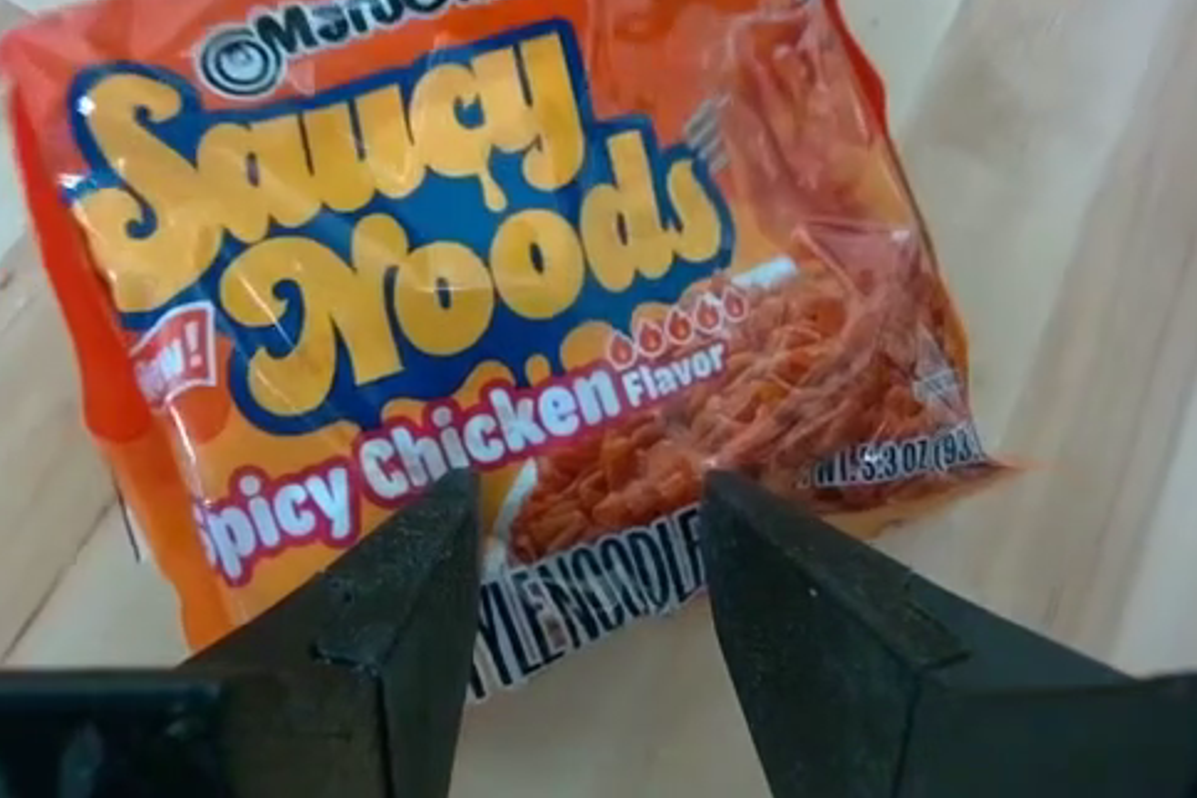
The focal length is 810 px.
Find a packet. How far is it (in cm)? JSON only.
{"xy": [472, 204], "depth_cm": 10.7}
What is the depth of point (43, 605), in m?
0.130
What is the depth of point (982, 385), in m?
0.158
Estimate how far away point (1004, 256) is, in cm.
16.5
